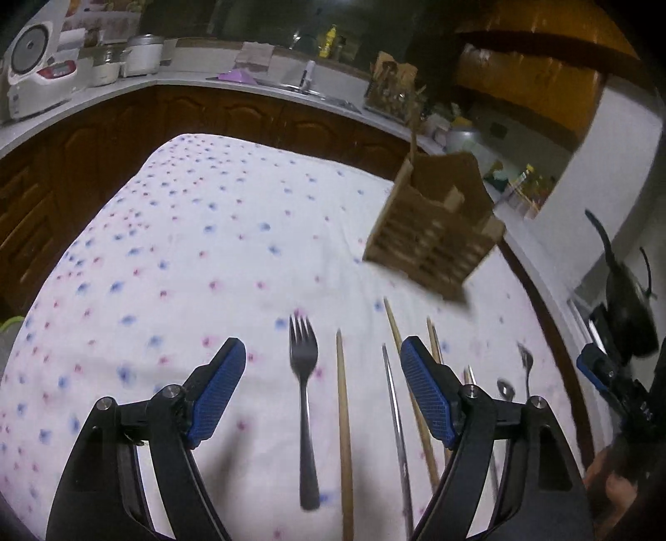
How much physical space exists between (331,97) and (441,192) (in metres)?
1.442

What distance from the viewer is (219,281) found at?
23.7cm

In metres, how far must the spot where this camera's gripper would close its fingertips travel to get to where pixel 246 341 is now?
0.099

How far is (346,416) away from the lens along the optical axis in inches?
7.31

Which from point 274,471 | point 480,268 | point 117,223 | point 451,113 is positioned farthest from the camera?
point 451,113

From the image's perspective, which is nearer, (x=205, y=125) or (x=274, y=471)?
(x=274, y=471)

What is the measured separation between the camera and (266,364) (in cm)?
19.7

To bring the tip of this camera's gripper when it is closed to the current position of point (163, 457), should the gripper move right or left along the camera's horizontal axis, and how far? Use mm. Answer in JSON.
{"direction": "left", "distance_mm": 41}

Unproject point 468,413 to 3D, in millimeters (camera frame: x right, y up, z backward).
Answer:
(46, -44, -62)

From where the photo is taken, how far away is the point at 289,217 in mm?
346

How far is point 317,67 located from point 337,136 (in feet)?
2.165

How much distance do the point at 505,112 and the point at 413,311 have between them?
1693 millimetres

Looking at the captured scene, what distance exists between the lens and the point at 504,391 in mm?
246

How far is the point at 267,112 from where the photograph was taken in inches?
40.05

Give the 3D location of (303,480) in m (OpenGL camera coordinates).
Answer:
(-0.012, -0.148, -0.139)

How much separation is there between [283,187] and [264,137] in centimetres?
90.7

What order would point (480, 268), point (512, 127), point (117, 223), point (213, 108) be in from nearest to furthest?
point (117, 223) → point (480, 268) → point (213, 108) → point (512, 127)

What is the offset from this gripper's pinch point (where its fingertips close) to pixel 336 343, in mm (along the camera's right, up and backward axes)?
(15, -30, -103)

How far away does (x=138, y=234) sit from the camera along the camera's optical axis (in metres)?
0.237

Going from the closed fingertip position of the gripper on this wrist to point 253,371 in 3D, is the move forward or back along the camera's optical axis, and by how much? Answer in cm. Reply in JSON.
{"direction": "forward", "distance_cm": 5.8}

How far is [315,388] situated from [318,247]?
178 mm

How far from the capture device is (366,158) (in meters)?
1.198

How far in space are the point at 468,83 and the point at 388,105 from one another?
1.940 feet

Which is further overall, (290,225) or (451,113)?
(451,113)

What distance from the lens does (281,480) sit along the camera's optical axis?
0.135m

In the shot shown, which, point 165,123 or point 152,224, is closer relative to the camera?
point 152,224

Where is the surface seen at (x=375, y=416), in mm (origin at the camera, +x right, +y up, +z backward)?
(47, -122, -192)
